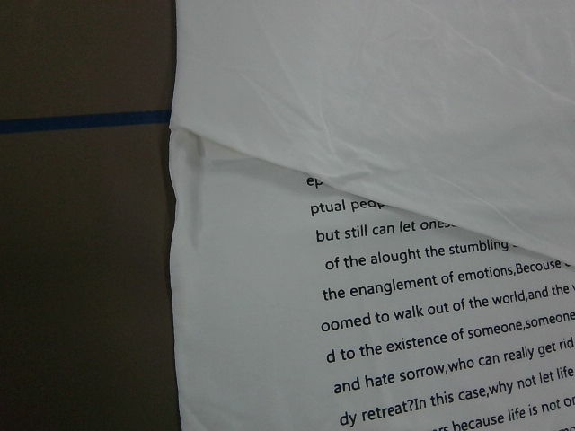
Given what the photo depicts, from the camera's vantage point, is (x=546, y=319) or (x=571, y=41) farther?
(x=571, y=41)

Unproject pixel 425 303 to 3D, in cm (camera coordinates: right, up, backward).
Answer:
(10.9, -6.8, -33.1)

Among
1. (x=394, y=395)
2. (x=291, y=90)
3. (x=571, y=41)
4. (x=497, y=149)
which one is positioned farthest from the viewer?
(x=571, y=41)

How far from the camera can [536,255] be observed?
358 millimetres

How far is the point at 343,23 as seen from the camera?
1.167ft

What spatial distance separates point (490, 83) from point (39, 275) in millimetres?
395

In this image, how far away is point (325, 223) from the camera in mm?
325

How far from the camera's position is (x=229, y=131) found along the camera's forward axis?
319 mm

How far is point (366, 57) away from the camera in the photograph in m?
0.355

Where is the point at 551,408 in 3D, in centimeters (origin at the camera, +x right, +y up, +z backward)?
(21.5, -15.5, -33.8)

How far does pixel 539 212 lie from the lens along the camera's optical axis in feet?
1.196

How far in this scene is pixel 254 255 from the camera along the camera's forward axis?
30.9cm

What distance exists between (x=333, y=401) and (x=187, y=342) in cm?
11.5

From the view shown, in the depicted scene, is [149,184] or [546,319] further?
[546,319]

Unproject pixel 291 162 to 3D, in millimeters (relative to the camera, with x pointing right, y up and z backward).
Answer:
(3, 43, -325)

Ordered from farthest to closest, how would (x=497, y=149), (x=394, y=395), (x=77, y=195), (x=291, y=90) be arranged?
(x=497, y=149), (x=291, y=90), (x=394, y=395), (x=77, y=195)

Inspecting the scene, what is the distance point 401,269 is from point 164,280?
0.181 metres

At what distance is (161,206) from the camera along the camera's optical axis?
0.994 ft

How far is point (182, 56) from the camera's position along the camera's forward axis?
32.1cm

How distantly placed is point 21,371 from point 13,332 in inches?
1.00

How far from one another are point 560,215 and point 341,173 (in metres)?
0.204

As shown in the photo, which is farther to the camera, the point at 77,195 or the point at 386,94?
the point at 386,94

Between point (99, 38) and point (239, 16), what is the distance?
0.108 meters
